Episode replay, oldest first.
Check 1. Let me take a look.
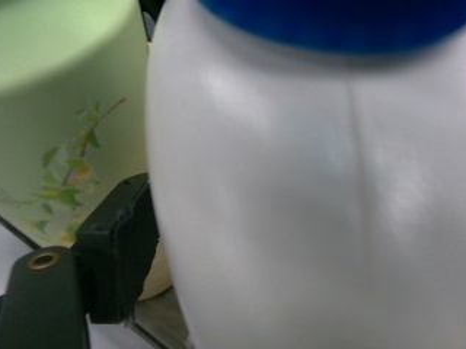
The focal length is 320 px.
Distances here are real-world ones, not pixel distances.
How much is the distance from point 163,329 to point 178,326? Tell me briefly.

I get 1.0 centimetres.

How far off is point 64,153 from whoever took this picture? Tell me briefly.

Its depth is about 9.1 centimetres.

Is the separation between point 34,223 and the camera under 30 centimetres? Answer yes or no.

yes

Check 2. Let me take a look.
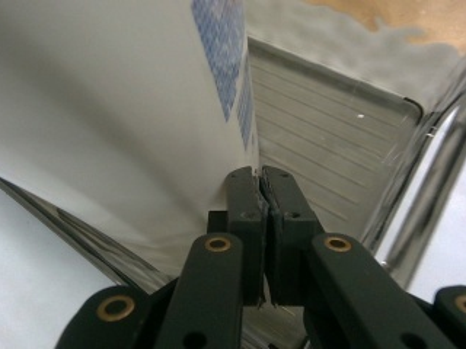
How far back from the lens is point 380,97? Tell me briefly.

Approximately 17.9 centimetres.

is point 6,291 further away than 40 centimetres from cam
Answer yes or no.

no

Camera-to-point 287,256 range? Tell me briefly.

Somewhere near 7.6 centimetres.

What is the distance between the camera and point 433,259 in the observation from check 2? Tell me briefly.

Somewhere near 14.4 centimetres.

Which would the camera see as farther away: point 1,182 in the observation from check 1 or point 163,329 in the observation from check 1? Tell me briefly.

Point 163,329 in the observation from check 1 is further away.

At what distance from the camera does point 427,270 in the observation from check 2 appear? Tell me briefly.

Roughly 14.3 centimetres from the viewpoint.

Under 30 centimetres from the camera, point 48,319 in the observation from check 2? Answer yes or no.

yes

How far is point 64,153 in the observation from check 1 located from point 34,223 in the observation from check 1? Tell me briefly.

approx 3.9 centimetres

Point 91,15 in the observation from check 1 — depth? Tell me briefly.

It's about 8.3 centimetres away.

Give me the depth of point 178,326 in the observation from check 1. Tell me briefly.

Estimated at 20.9 centimetres.

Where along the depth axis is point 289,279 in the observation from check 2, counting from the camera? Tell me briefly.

Roughly 7.7 centimetres.

